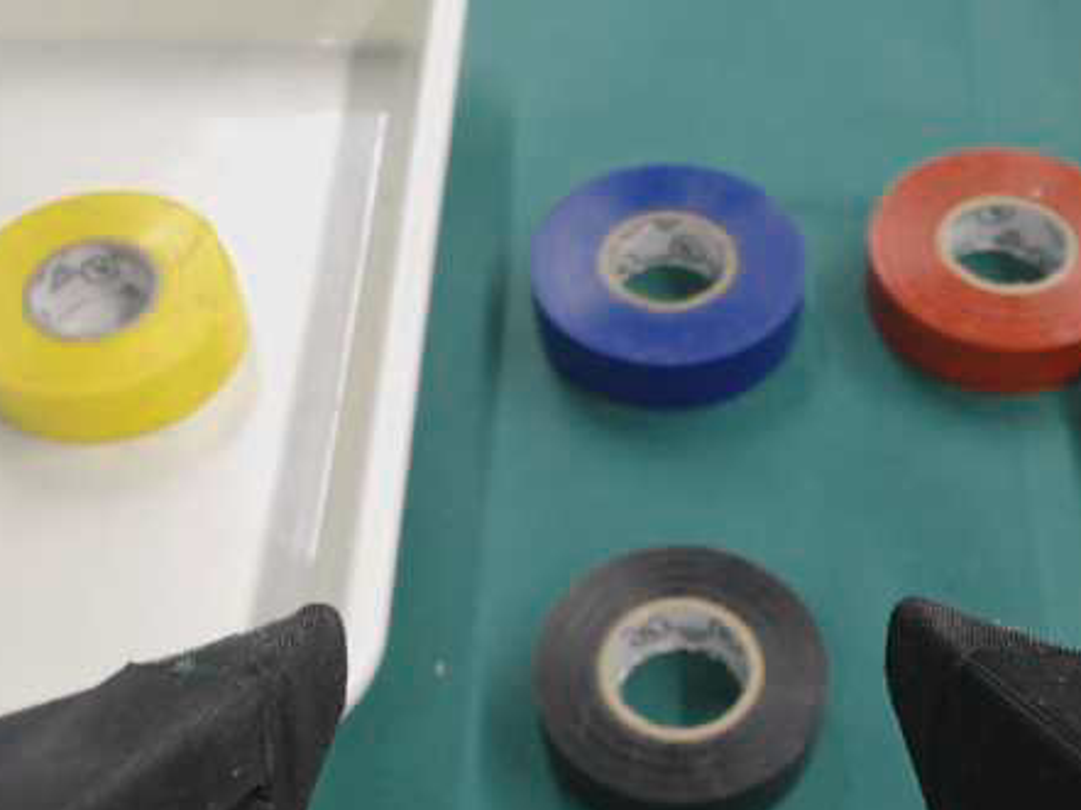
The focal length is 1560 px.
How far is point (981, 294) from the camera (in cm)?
40.9
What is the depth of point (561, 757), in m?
0.343
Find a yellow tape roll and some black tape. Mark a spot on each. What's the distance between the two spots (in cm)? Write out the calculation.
Yellow tape roll: pixel (96, 319), depth ≈ 41.7 cm
Black tape: pixel (649, 776), depth ≈ 33.6 cm
Difference across the image ≈ 18.3 cm
Depth difference = 41.7 - 33.6 = 8.1 cm
Distance = √(difference across the image² + depth difference²) = √(18.3² + 8.1²) = 20.0 cm
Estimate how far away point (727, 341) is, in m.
0.403
